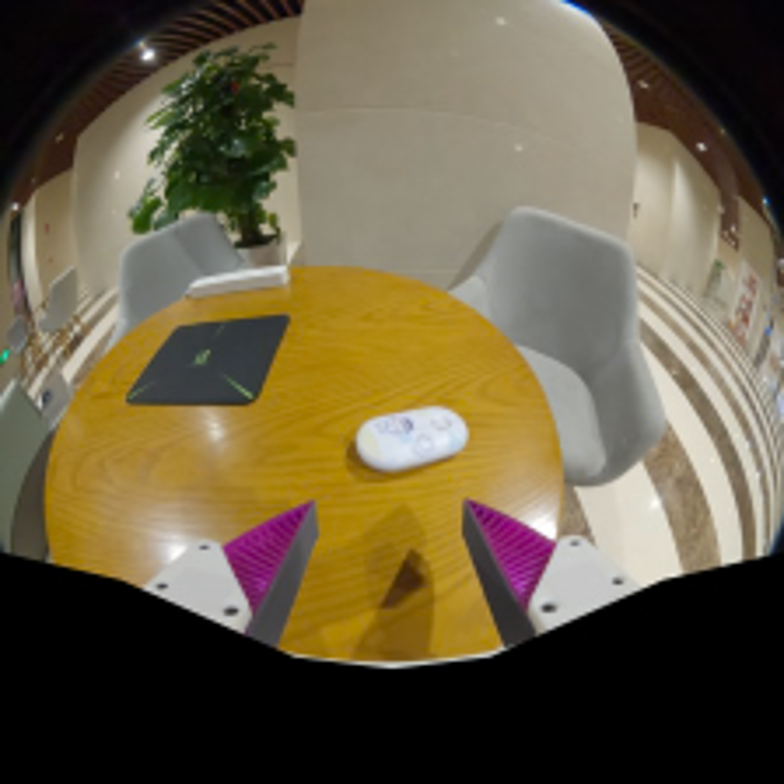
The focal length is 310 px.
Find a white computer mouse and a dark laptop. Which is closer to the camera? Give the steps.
White computer mouse: pixel (407, 439), depth ≈ 27.1 cm
Dark laptop: pixel (215, 362), depth ≈ 38.7 cm
Compare the depths: 27.1 < 38.7
Closer to the camera: white computer mouse
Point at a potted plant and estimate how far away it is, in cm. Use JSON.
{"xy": [201, 166], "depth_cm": 97.7}
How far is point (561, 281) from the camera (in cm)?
84.7
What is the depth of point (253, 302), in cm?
51.8
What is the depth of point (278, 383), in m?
0.36
